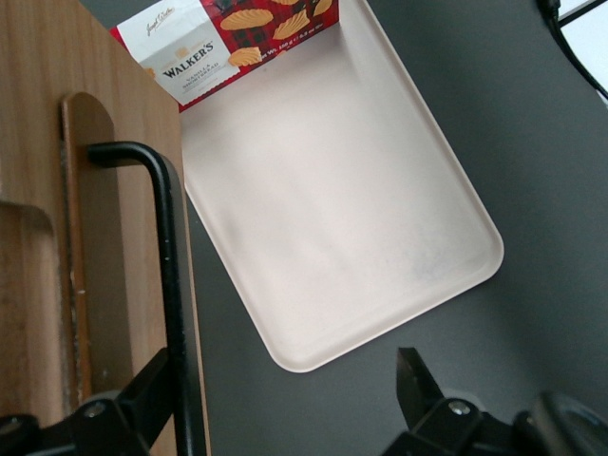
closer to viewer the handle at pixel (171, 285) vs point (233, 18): handle at pixel (171, 285)
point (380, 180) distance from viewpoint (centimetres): 39.5
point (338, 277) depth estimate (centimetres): 39.4
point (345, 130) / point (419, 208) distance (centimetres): 11.6
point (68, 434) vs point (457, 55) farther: point (457, 55)
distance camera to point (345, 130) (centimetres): 39.9
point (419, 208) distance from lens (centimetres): 39.1
